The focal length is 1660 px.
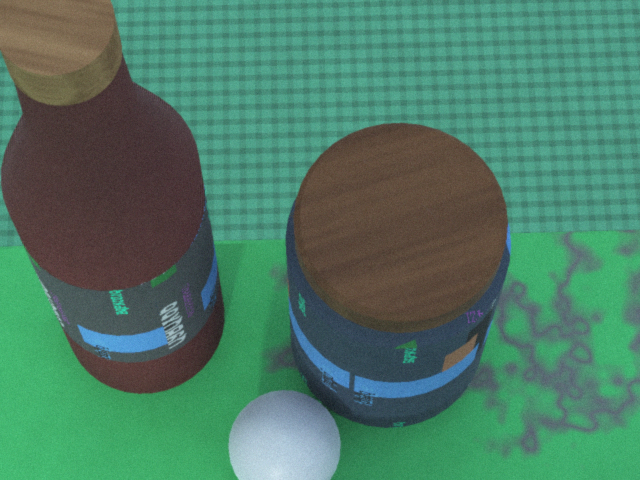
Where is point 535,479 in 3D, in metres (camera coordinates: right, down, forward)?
(0.079, 0.087, 0.605)

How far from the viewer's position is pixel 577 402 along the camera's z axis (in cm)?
61.6

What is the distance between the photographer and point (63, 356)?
62.2cm

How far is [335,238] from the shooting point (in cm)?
50.8

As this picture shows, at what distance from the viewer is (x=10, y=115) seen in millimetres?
1531

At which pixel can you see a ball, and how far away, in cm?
(284, 439), 57.0 cm

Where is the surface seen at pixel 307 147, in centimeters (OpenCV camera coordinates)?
(-1.1, -8.5, 151.9)

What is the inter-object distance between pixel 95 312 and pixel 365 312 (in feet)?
0.297

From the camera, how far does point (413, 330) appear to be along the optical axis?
0.510 metres

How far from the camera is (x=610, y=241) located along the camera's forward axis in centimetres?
63.9

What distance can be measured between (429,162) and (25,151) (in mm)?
128

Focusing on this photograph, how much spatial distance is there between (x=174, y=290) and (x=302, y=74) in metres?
1.030

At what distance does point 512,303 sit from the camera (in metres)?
0.630

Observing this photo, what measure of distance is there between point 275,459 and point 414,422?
0.061 metres

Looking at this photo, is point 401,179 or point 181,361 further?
point 181,361

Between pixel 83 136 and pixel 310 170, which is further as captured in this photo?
pixel 310 170

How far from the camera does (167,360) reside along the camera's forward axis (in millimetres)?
586

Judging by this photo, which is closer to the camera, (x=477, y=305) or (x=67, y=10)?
(x=67, y=10)
